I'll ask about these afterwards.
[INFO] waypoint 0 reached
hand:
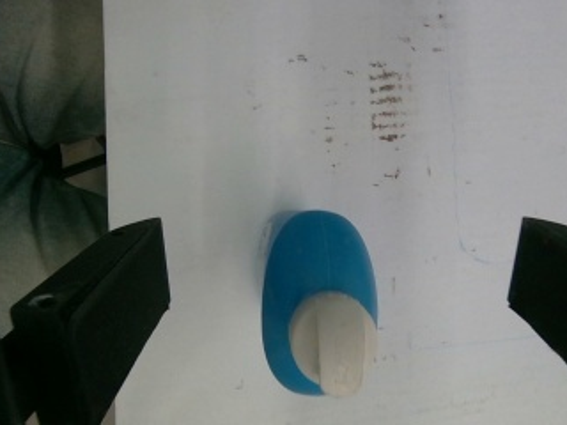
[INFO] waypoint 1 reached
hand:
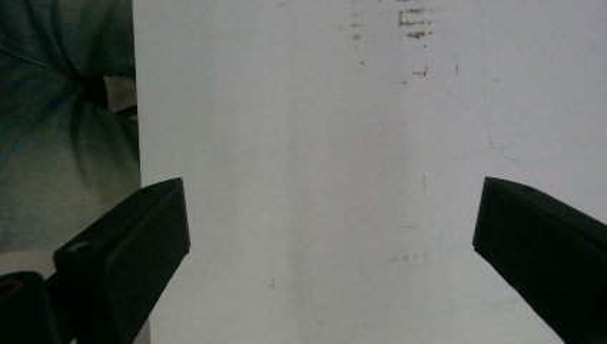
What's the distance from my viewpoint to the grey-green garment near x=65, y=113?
36.0 centimetres
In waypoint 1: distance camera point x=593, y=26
29.1 centimetres
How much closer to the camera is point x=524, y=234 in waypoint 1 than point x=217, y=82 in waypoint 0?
24.8 centimetres
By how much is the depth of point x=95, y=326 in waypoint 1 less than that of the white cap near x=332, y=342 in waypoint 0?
7.5 centimetres
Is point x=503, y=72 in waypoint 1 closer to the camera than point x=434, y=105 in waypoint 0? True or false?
True
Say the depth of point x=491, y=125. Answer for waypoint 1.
28.1 centimetres
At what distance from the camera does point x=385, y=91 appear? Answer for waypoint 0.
34.1 centimetres
